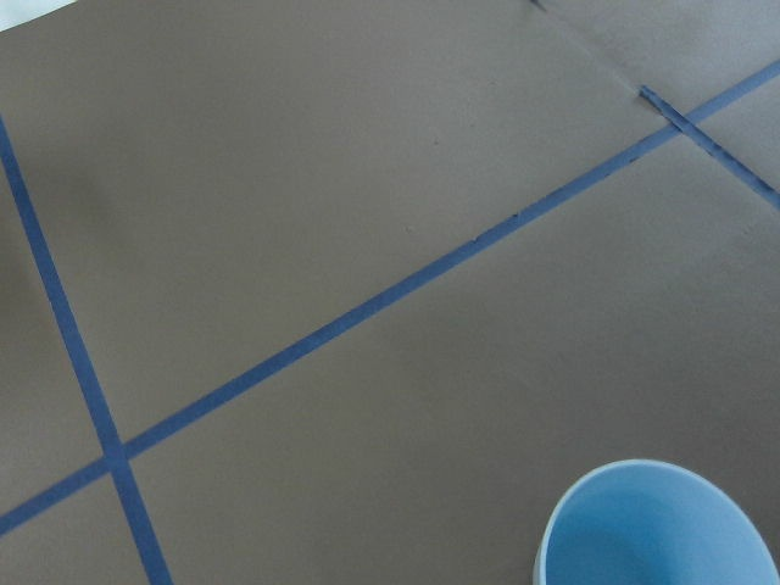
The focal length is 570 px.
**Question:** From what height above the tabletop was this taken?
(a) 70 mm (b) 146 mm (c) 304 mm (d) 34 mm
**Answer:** (c) 304 mm

